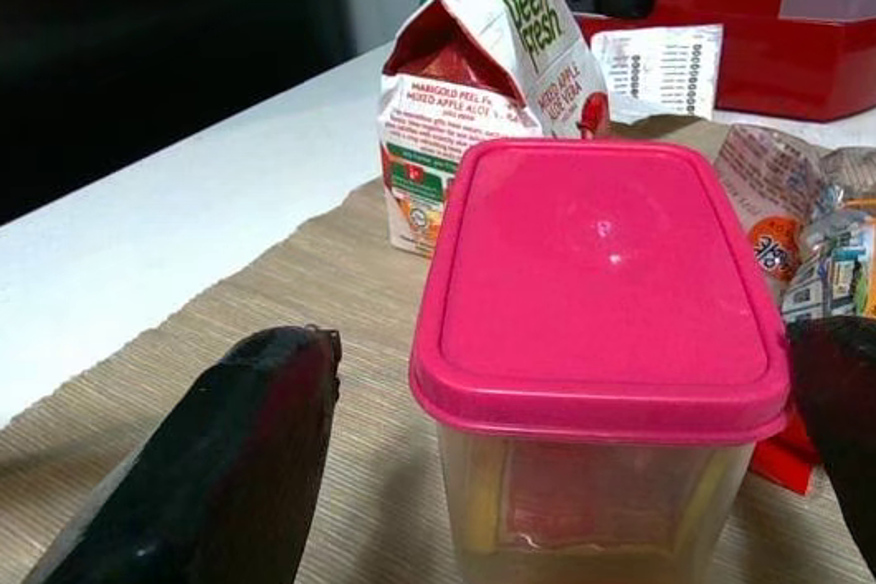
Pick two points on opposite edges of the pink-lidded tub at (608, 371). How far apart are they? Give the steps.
Actual span ≈ 5.9 cm
Edge pixels: (409, 371), (789, 371)
Span in the image = 789 − 409 = 380 px
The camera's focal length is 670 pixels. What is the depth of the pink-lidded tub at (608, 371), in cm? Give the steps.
Depth = focal length × actual span / span in the image = 670 × 5.9 / 380 = 10.4 cm
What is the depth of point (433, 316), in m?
0.113
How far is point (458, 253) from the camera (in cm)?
13.0
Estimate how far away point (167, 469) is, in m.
0.061
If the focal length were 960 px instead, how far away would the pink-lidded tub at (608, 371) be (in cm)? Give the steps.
Depth = focal length × actual span / span in the image = 960 × 5.9 / 380 = 14.9 cm
